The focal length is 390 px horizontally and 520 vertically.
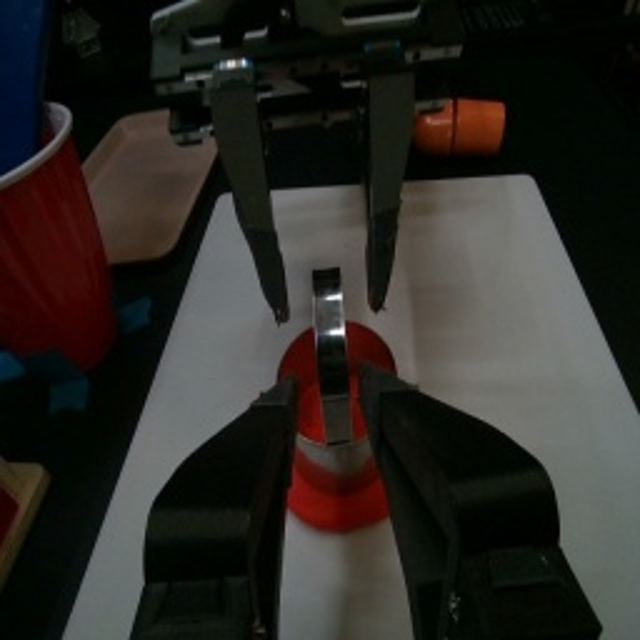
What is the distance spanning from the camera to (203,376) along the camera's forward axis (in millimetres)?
235

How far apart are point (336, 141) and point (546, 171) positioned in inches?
7.22

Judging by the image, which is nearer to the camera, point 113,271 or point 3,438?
point 3,438

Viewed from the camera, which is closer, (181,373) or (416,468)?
(416,468)

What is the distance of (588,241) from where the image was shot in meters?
0.26

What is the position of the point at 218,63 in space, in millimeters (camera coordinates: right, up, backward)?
(-40, 77, -154)

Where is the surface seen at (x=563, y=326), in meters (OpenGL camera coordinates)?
(0.139, -0.002, -0.221)

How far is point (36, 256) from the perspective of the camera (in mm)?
197

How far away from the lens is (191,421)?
0.714 feet

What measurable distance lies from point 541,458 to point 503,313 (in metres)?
0.07

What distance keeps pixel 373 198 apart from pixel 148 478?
0.15 m

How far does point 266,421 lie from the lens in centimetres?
10.4

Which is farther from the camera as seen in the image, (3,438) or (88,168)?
(88,168)

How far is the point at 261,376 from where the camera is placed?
0.751 ft

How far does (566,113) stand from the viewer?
14.16 inches

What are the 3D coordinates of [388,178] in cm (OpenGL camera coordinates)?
(3.0, 4.6, -16.9)

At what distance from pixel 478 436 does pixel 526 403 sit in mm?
132

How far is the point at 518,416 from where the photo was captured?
0.637 feet

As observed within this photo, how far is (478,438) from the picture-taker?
3.37 inches

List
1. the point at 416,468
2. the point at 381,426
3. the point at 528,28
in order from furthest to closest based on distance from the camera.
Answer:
1. the point at 528,28
2. the point at 381,426
3. the point at 416,468

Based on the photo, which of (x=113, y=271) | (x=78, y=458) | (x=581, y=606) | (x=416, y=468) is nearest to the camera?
(x=581, y=606)

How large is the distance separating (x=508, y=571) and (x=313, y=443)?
0.301 ft

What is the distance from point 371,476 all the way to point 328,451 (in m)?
0.03
